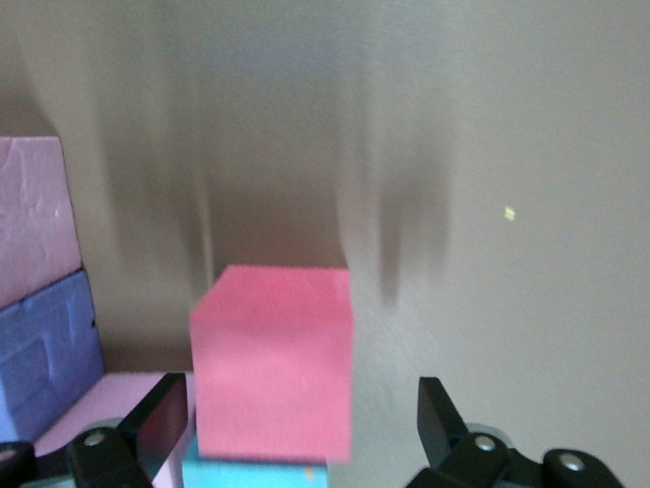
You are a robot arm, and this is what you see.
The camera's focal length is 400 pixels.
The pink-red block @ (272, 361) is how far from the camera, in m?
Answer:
0.132
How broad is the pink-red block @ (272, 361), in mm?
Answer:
53
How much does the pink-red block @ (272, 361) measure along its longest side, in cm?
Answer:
8.0
